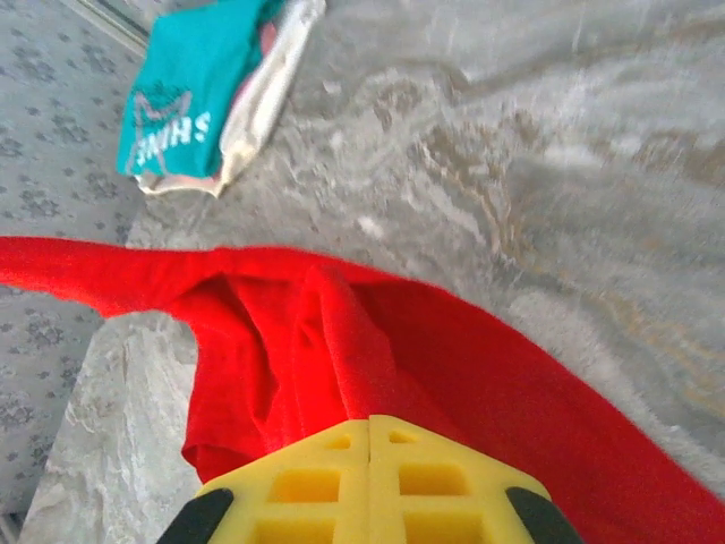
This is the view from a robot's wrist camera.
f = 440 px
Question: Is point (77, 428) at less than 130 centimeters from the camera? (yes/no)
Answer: Yes.

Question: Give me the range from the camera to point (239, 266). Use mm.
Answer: Roughly 338 millimeters.

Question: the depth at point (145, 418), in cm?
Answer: Roughly 47.3 centimeters.

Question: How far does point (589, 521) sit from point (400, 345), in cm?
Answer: Roughly 13.1 centimeters.

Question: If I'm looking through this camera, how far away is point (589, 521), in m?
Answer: Roughly 0.206 meters.

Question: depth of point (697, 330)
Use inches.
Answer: Roughly 8.6 inches.

